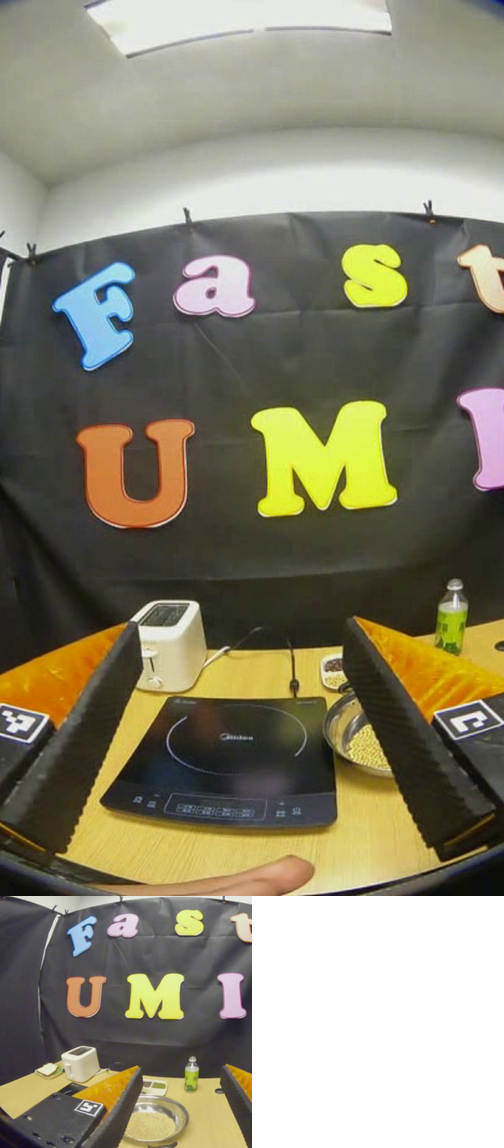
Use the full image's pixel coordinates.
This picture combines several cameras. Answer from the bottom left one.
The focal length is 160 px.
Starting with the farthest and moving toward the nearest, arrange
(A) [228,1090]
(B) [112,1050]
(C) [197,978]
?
1. (B) [112,1050]
2. (C) [197,978]
3. (A) [228,1090]

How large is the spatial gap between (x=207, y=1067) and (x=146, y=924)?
1.17 m

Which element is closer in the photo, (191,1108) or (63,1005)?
(191,1108)

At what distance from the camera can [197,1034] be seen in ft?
2.75

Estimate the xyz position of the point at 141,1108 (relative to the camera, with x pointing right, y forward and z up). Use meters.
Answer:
(0.026, 0.531, -0.382)

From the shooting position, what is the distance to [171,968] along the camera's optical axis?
0.88 meters

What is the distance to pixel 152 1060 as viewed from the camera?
37.34 inches

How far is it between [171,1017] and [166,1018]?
0.03 m

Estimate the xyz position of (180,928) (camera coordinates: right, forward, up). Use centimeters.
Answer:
(31.5, 83.0, 70.4)

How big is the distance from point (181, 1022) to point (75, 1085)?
694 mm

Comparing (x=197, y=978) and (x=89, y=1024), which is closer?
(x=197, y=978)

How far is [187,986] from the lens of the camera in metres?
0.85

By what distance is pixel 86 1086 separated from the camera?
66.3 centimetres

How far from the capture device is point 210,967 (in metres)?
0.79

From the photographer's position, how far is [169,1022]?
897 mm

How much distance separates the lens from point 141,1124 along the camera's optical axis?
44.4 centimetres

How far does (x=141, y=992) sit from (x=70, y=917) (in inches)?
44.79
